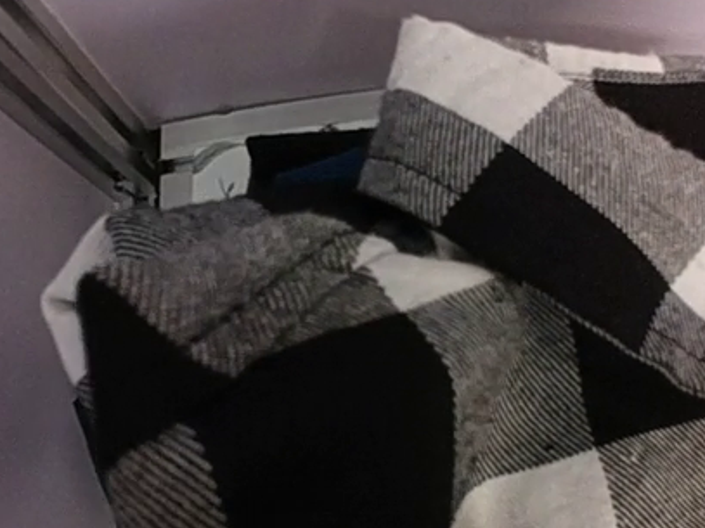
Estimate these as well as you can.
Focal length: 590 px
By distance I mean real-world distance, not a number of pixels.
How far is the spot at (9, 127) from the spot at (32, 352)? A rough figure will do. 10cm
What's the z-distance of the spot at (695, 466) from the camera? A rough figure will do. 10cm
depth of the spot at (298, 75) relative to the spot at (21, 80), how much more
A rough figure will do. 6cm
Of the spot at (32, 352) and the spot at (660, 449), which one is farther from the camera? the spot at (32, 352)
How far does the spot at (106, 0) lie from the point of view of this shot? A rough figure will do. 20cm
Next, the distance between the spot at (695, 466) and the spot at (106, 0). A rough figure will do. 24cm
